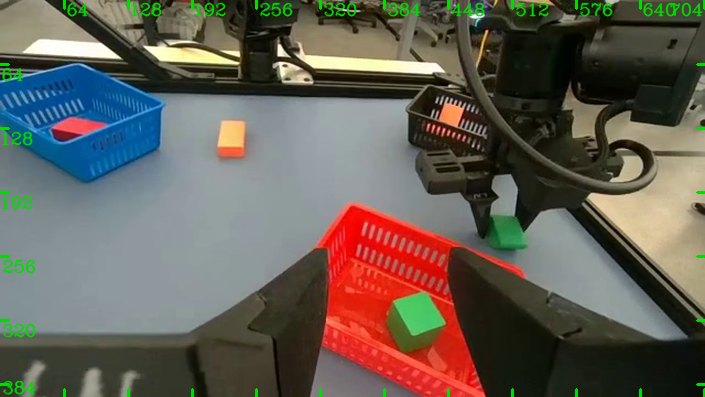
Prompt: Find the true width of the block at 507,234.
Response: 37 mm

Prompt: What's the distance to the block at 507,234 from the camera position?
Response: 363 mm

